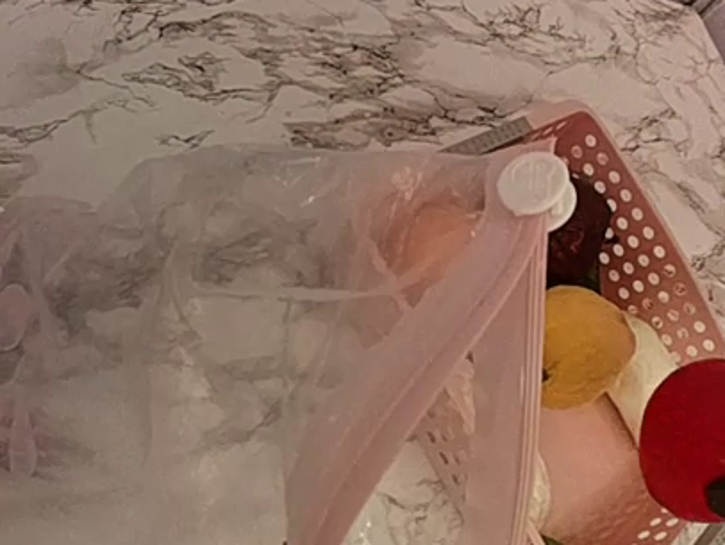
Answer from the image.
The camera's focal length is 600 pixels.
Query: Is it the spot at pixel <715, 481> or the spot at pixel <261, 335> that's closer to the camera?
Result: the spot at pixel <715, 481>
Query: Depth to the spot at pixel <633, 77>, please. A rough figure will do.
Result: 560 millimetres
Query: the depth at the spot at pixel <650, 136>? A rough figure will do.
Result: 536 millimetres
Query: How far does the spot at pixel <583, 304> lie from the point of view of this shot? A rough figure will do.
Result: 341 millimetres
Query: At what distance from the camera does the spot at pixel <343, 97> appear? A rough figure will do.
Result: 421 millimetres
